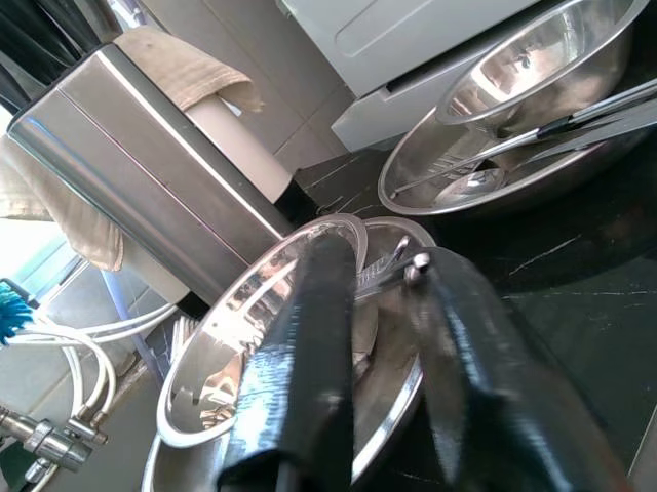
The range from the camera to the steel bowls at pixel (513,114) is 23.3cm.
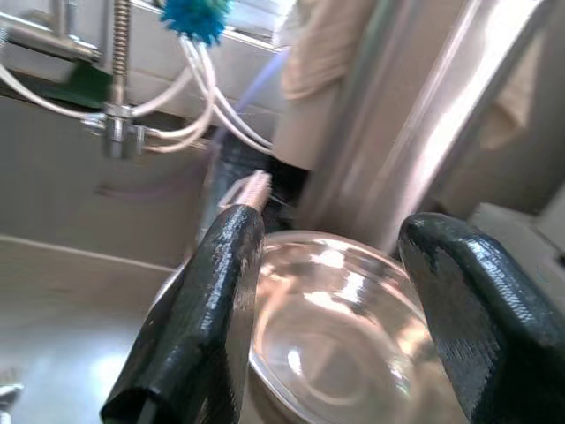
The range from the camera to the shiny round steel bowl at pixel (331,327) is 23.2cm.
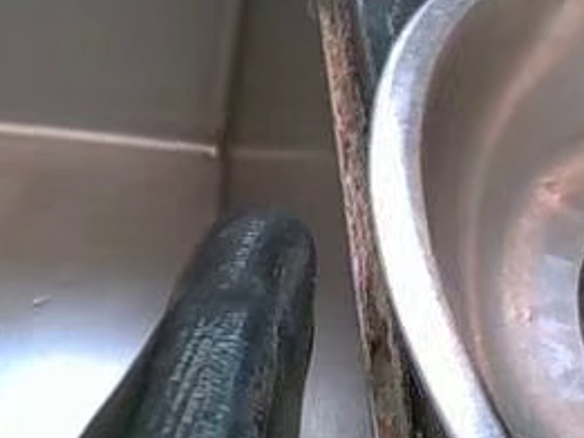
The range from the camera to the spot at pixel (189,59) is 47.8cm.
